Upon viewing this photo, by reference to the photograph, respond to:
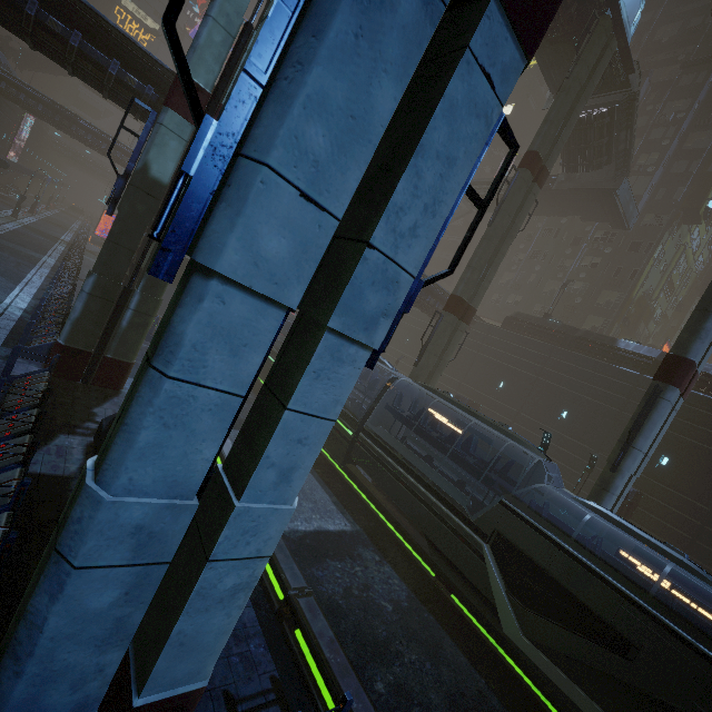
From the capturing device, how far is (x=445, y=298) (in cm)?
3067

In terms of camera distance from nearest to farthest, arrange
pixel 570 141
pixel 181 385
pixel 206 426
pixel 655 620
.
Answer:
1. pixel 181 385
2. pixel 206 426
3. pixel 655 620
4. pixel 570 141

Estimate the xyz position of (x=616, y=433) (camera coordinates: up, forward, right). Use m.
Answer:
(-5.23, 24.08, 17.64)

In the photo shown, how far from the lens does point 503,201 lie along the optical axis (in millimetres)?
20141

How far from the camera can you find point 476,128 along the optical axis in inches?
145

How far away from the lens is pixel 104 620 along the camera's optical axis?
324 centimetres

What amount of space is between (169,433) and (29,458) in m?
5.39

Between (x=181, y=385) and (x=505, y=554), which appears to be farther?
(x=505, y=554)

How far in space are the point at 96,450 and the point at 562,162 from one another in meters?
36.9

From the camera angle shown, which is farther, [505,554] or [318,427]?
[505,554]

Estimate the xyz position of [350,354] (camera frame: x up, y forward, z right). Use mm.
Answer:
(18, 3842, -54)

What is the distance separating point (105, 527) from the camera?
296 centimetres

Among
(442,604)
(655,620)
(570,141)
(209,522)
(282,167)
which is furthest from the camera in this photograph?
(570,141)

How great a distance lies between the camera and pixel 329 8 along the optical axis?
264 cm

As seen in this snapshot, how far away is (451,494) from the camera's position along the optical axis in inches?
469

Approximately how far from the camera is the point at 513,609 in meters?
9.85

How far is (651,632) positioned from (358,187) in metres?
11.0

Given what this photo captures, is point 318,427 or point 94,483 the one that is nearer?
point 94,483

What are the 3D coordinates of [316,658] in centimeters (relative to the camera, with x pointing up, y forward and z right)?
(-613, 723, -80)

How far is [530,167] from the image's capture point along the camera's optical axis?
1989cm

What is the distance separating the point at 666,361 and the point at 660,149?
38083 millimetres

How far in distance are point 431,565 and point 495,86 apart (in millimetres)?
14348

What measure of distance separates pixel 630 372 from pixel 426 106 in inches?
1101
